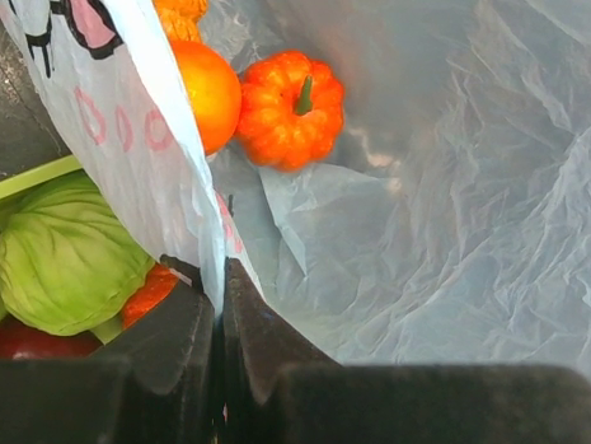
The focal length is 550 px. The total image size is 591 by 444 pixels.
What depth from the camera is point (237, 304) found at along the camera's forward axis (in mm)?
105

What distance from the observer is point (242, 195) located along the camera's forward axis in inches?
16.43

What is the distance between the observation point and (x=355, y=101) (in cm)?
37.5

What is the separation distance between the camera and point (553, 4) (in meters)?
0.251

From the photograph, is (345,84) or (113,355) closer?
(113,355)

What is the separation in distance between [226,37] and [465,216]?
207mm

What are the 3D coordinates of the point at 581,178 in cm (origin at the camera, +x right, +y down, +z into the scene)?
(12.1, -1.9, 25.0)

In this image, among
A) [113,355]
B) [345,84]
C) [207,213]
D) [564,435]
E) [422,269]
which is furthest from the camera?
[345,84]

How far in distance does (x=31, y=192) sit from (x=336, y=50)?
8.37 inches

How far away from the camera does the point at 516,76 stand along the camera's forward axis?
10.86 inches

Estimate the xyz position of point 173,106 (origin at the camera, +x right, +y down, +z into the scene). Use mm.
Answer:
(-26, -25, 114)

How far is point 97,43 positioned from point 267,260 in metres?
0.311

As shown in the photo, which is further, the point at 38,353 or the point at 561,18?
the point at 38,353

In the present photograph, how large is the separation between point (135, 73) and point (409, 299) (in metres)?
0.244

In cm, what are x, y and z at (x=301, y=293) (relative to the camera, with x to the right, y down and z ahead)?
(0.3, 5.0, 39.7)

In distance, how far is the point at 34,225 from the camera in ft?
0.936

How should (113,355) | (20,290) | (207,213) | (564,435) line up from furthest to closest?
(20,290) → (207,213) → (113,355) → (564,435)

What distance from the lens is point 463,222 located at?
306 mm

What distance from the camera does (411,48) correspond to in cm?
31.9

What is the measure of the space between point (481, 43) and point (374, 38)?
7.0cm

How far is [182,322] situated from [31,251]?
0.223m

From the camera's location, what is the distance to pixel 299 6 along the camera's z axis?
0.369 meters

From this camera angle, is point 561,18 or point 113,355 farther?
point 561,18
